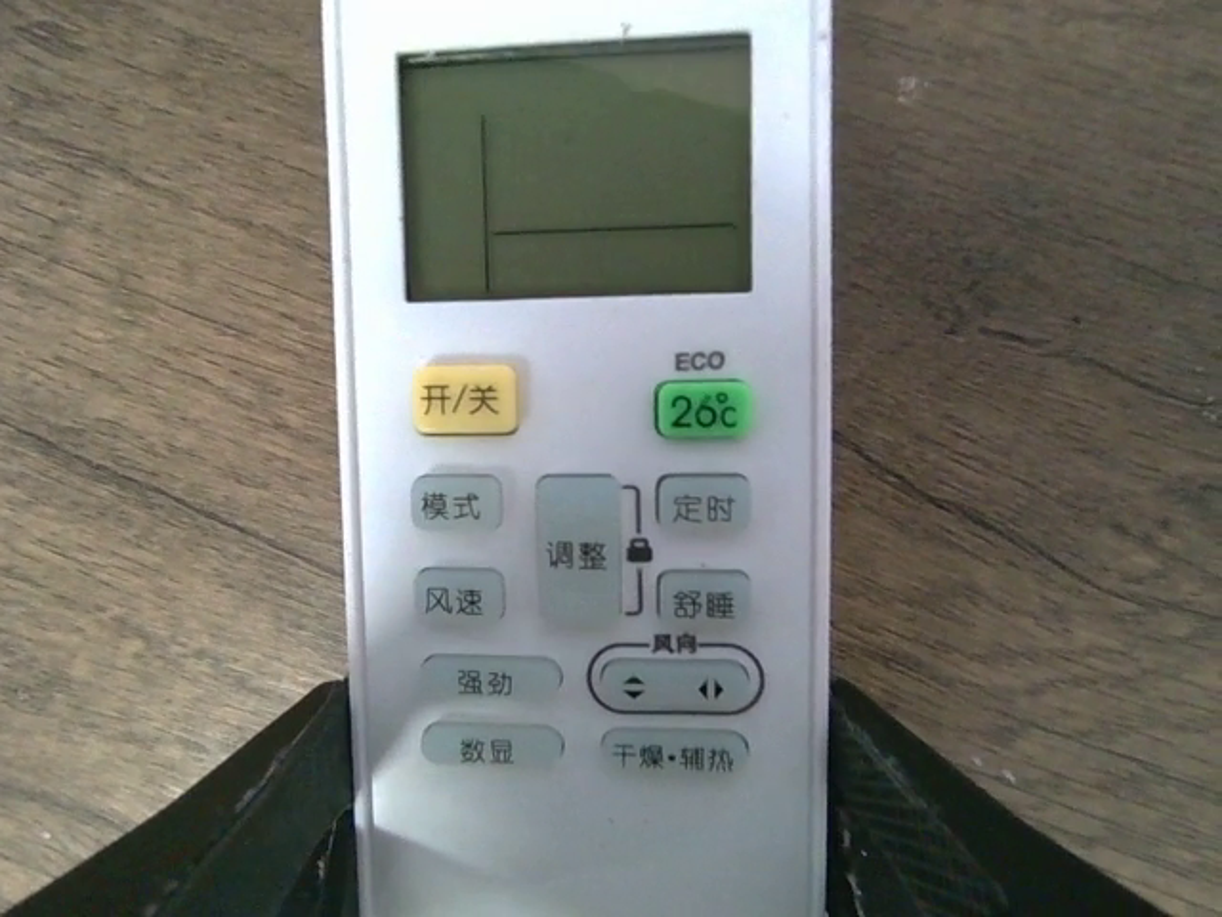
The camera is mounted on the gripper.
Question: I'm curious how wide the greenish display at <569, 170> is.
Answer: 0.026 m

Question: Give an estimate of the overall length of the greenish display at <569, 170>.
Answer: 0.038 m

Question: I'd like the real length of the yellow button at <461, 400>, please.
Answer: 0.012 m

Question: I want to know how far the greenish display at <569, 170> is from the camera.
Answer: 0.080 m

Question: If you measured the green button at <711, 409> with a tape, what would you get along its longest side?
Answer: 0.010 m

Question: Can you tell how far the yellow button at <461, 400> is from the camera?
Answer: 0.082 m

